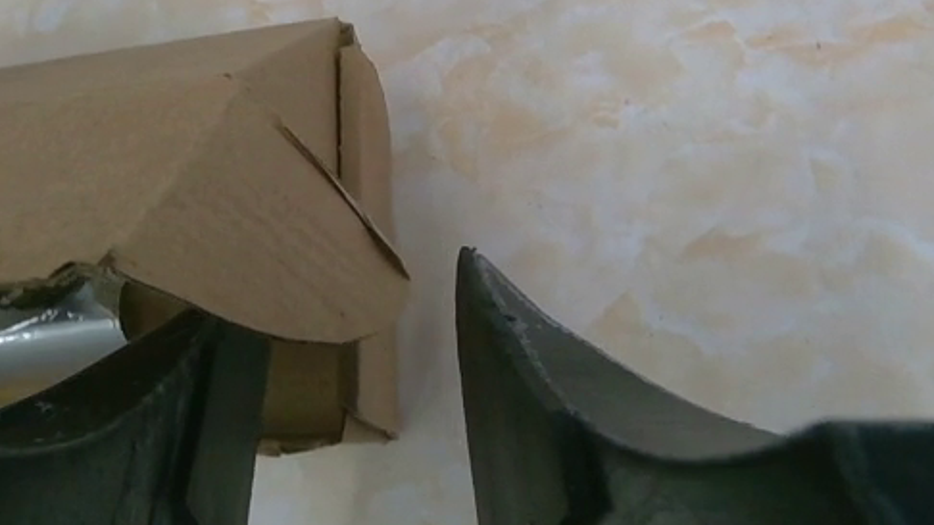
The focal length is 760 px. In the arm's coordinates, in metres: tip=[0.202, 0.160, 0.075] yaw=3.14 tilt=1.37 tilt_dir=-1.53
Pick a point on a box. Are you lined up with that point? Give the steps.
Box: at (212, 172)
Where the gripper would land if lowered vertically: (365, 270)
Gap right in the image ~ -0.003 m
Gap up in the image ~ -0.011 m, ignoring height (the point only appears above the landing spot because of the viewpoint)
Image right, in the arm's axes = (cos(yaw), sin(yaw)) = (cos(3.14), sin(3.14)) = (-1.000, 0.002)
Image up, in the arm's axes = (-sin(yaw), cos(yaw)) = (-0.002, -1.000)
Move = gap right * image right + gap up * image up = -0.003 * (-1.000, 0.002) + (-0.011) * (-0.002, -1.000) = (0.003, 0.011) m
Target = tip + move = (0.202, 0.160) + (0.003, 0.011) = (0.205, 0.171) m
Length of the move = sqrt(0.003**2 + 0.011**2) = 0.011 m
Lined up (within 0.02 m)? 0.011 < 0.02, so yes
